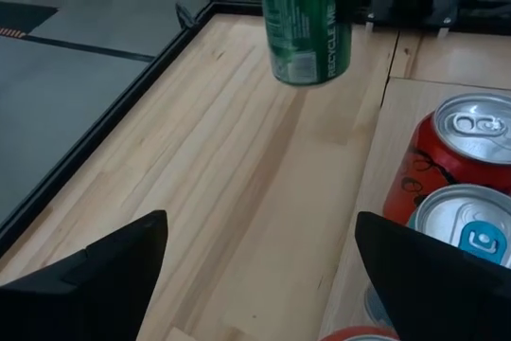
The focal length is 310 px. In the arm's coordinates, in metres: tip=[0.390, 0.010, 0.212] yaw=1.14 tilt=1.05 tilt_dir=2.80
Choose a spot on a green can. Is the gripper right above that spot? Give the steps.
Green can: at (308, 41)
Where the gripper would land: below the image
Gap right in the image ≈ 0.040 m
Gap up in the image ≈ 0.172 m
Image right, in the arm's axes = (cos(yaw), sin(yaw)) = (cos(1.14), sin(1.14)) = (0.418, 0.909)
Image up, in the arm's axes = (-sin(yaw), cos(yaw)) = (-0.909, 0.418)
Move = gap right · image right + gap up · image up = 0.040 · (0.418, 0.909) + 0.172 · (-0.909, 0.418) = (-0.140, 0.108) m
Goal = tip + move = (0.390, 0.010) + (-0.140, 0.108) = (0.250, 0.118) m
Distance to move = √((-0.140)² + 0.108²) = 0.177 m
Lined up (within 0.02 m)? 0.177 ≥ 0.02, so no
